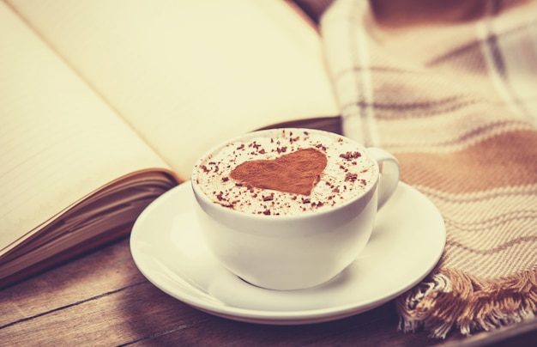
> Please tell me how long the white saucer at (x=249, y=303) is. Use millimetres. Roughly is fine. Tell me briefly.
Maybe 155 mm.
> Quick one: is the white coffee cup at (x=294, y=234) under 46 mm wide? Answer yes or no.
No
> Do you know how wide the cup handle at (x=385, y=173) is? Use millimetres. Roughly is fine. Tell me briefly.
About 11 mm across.
